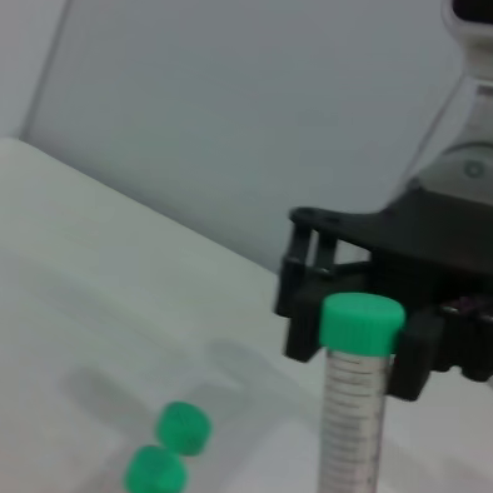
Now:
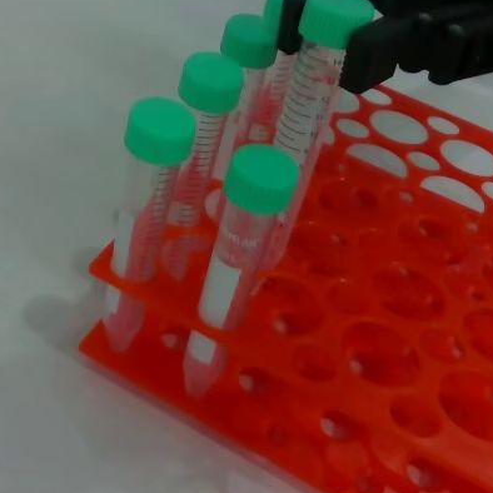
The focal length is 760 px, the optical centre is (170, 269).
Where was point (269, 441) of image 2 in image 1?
out of view
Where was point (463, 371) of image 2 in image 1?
out of view
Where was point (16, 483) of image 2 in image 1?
out of view
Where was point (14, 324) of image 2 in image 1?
out of view
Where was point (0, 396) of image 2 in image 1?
out of view
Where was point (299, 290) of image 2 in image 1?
out of view
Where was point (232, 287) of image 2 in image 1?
out of view
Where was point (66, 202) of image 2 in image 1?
out of view
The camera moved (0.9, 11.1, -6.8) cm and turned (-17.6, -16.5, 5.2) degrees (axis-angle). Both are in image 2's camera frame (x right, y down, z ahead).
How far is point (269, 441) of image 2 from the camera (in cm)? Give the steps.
In image 1: out of view, so can't triangulate
Depth ~ 27.8 cm
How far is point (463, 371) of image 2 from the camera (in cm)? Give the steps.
In image 1: out of view, so can't triangulate
Depth ~ 26.4 cm
